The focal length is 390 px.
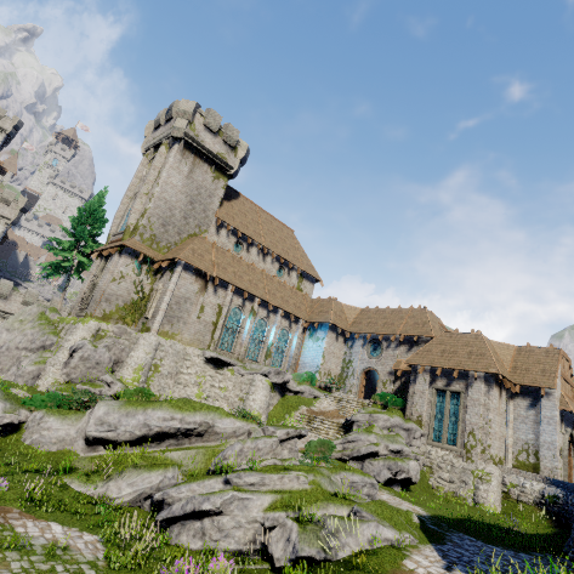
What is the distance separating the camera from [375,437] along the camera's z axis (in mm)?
22868

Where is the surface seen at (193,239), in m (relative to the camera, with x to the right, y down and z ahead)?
(-7.78, -4.08, 32.77)

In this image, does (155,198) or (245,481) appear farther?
(155,198)

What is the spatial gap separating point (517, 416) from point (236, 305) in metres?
22.4

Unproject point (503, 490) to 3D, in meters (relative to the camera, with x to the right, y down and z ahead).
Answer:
(13.04, 12.16, 24.03)

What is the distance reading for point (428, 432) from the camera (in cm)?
2741

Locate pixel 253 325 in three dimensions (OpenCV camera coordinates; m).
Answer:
(-2.92, 3.26, 34.82)

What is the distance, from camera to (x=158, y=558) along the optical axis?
1203 cm

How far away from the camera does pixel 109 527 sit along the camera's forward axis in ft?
40.2

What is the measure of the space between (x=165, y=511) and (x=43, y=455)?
714 centimetres

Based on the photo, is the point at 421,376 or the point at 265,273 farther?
the point at 265,273

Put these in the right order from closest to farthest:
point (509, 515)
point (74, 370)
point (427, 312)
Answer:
point (509, 515) → point (74, 370) → point (427, 312)

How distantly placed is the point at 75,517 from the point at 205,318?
18708mm

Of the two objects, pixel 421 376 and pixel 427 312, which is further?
pixel 427 312

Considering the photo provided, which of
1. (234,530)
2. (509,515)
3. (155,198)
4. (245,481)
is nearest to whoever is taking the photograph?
(234,530)

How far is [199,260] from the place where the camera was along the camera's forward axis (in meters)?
31.2

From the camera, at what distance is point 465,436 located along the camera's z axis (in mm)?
25604

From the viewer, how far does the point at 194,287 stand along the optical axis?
3089 centimetres

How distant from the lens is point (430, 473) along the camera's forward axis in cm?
2599

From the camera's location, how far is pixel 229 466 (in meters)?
15.1

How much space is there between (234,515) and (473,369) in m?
19.6

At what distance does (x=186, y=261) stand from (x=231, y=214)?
9614mm

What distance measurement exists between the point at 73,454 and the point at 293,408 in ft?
51.7
